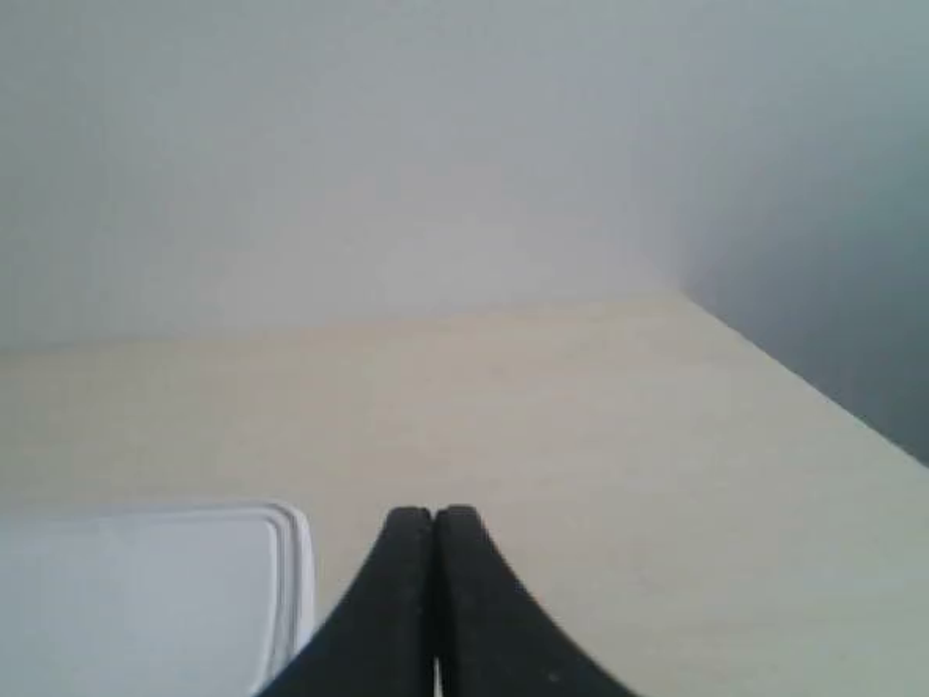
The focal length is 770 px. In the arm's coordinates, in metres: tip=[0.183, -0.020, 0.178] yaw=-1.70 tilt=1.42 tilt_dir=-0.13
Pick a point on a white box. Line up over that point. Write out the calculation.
White box: at (96, 622)
Where the gripper would land: below the image
Error right in the image ≈ -0.166 m
Error up in the image ≈ 0.192 m
Image right, in the arm's axes = (cos(yaw), sin(yaw)) = (cos(-1.70), sin(-1.70)) = (-0.129, -0.992)
Image up, in the arm's axes = (-sin(yaw), cos(yaw)) = (0.992, -0.129)
Move = error right · image right + error up · image up = -0.166 · (-0.129, -0.992) + 0.192 · (0.992, -0.129) = (0.212, 0.140) m
New position = tip + move = (0.183, -0.020) + (0.212, 0.140) = (0.395, 0.120) m
Length of the move = √(0.212² + 0.140²) = 0.254 m
Lined up before moving (within 0.02 m)? 0.254 ≥ 0.02, so no
